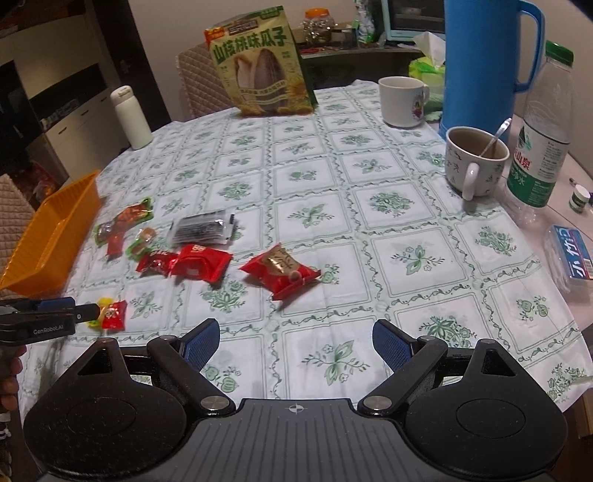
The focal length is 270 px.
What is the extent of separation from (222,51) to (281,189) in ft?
1.22

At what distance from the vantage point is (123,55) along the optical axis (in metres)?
2.02

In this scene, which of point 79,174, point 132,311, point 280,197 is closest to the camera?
point 132,311

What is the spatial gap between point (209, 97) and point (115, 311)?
1187mm

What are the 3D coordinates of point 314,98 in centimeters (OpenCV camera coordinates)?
(4.0, -34.7, 53.6)

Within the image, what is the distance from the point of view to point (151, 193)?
0.44m

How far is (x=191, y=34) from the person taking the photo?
1.01 meters

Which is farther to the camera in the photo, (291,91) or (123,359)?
(291,91)

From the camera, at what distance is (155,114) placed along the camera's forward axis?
8.739 ft

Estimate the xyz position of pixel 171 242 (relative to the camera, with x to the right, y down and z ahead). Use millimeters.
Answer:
(-155, -18, 319)

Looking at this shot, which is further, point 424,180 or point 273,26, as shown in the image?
point 273,26

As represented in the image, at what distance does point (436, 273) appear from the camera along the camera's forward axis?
24.4 centimetres

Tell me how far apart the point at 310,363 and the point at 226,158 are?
1.263 feet

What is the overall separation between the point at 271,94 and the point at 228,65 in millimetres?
118

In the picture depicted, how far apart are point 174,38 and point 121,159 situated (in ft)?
3.20

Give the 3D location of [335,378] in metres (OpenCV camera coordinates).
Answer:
(0.031, 0.096, 0.202)

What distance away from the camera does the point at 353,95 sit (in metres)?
0.59

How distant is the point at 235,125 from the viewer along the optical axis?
1.858ft

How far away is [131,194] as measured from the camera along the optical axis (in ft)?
1.50

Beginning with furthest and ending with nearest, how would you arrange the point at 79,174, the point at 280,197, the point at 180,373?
the point at 79,174
the point at 280,197
the point at 180,373

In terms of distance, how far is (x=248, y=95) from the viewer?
0.53 meters

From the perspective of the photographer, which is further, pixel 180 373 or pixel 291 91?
pixel 291 91

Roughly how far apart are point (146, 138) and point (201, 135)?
201mm
